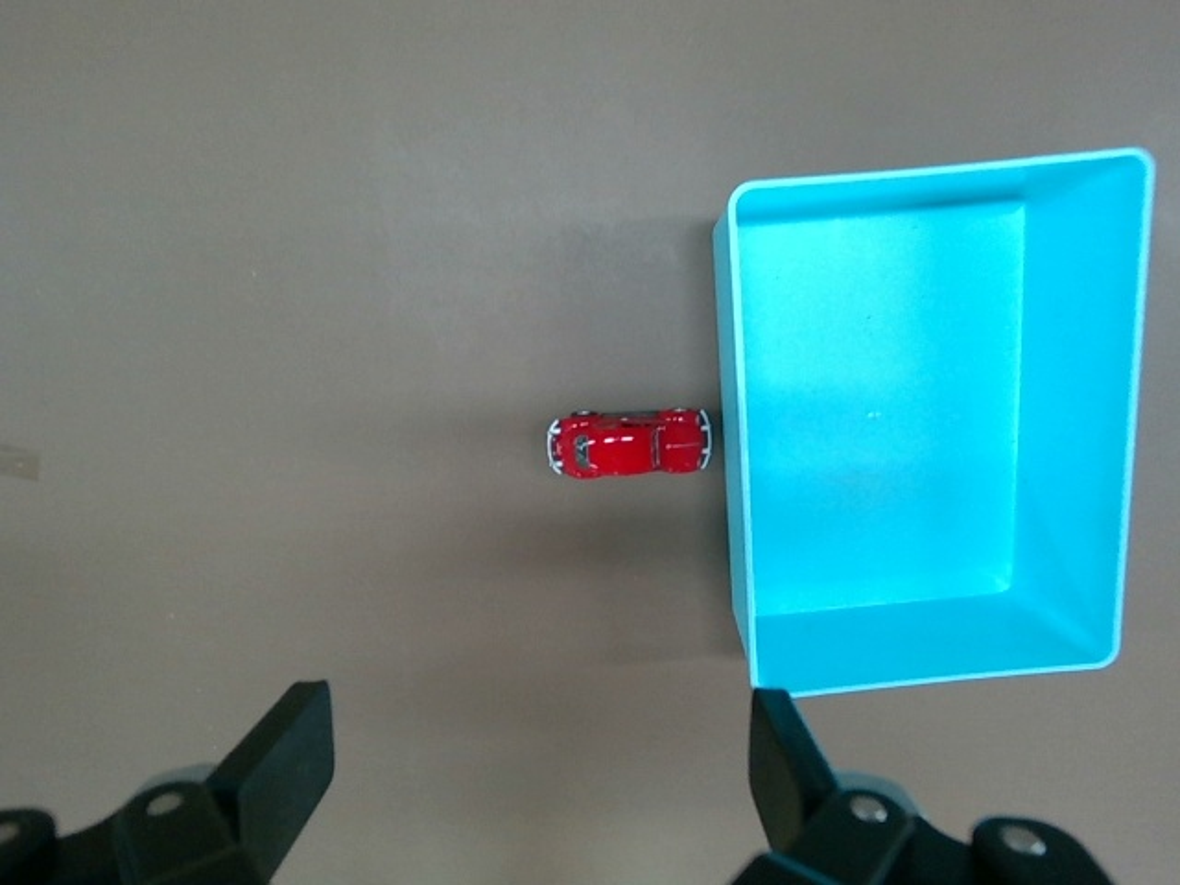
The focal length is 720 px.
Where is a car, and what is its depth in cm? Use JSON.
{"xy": [631, 443], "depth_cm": 48.8}
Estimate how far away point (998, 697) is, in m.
0.574
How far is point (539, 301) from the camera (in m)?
0.507
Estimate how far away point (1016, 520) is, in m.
0.544
